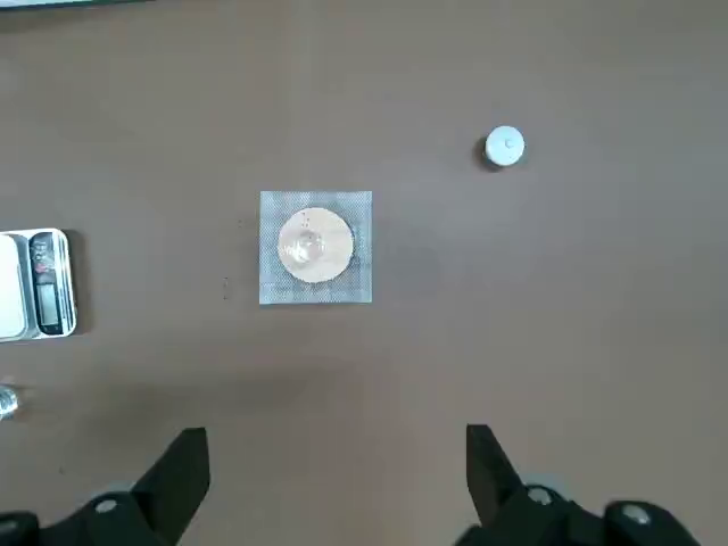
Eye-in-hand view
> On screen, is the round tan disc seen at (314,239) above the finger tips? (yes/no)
yes
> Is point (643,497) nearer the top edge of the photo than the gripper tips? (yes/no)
no
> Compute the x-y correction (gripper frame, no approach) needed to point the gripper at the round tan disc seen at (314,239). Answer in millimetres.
49 millimetres to the left, 55 millimetres up
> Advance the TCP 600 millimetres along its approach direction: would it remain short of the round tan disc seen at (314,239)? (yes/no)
no
